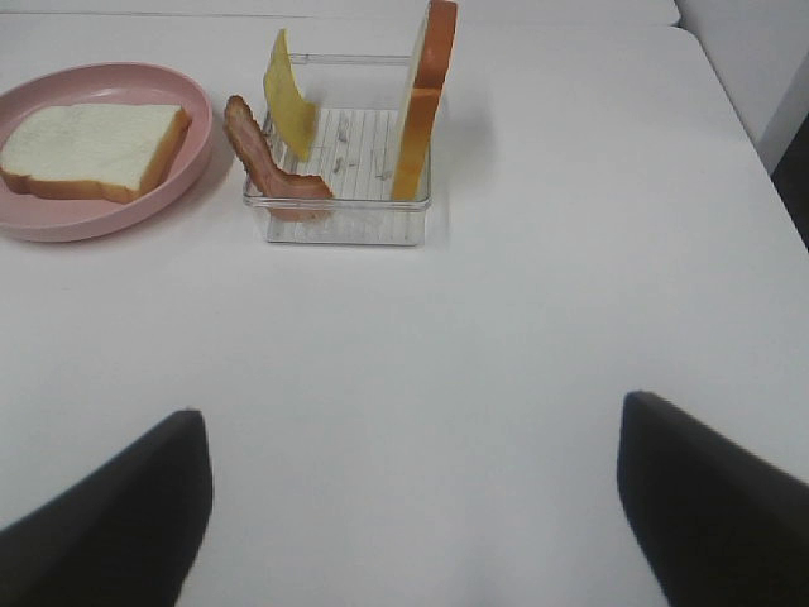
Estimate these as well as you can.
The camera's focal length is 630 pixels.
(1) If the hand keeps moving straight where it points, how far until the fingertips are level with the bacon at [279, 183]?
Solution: 14.0 inches
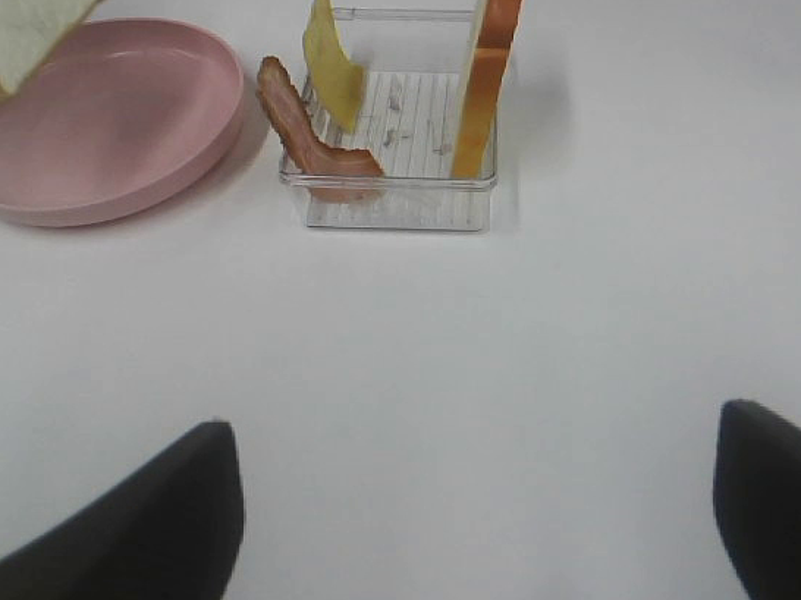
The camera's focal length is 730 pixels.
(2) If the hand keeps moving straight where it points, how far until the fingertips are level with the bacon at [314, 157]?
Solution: 13.9 inches
